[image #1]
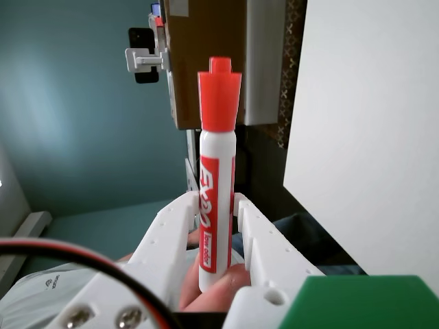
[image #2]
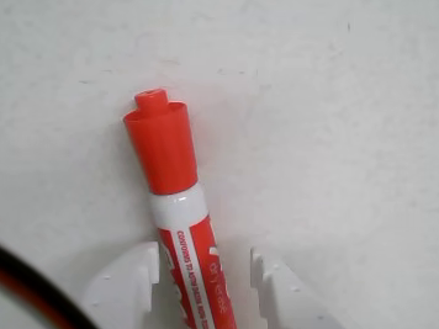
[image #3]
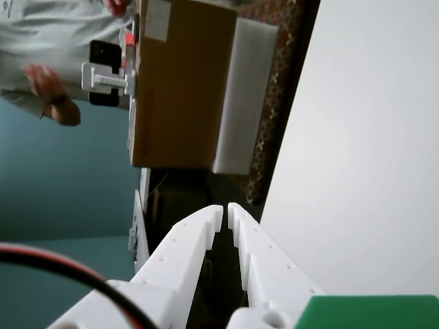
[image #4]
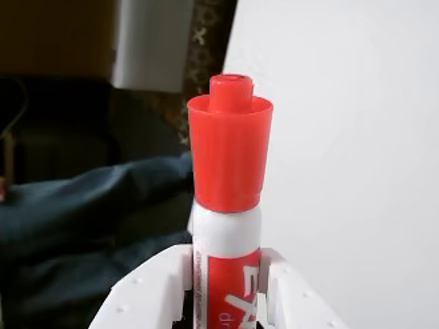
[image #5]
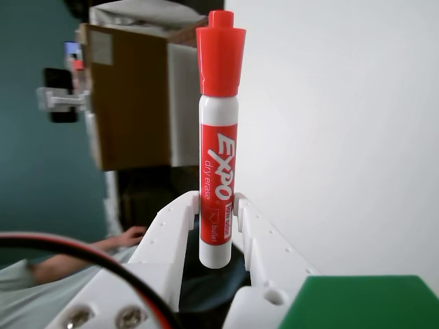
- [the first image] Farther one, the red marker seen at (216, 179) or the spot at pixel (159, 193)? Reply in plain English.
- As for the red marker seen at (216, 179) and the spot at pixel (159, 193), the farther away is the spot at pixel (159, 193).
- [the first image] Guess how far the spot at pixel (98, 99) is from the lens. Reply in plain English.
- The spot at pixel (98, 99) has a depth from the camera of 2.38 metres.
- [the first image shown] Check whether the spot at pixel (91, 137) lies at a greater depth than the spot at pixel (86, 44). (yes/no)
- Yes.
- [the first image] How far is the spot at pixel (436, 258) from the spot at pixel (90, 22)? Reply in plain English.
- In the real scene, the spot at pixel (436, 258) and the spot at pixel (90, 22) are separated by 2.69 metres, point to point.
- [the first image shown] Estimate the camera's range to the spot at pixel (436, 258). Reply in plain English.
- From the lens, the spot at pixel (436, 258) is about 0.23 metres away.
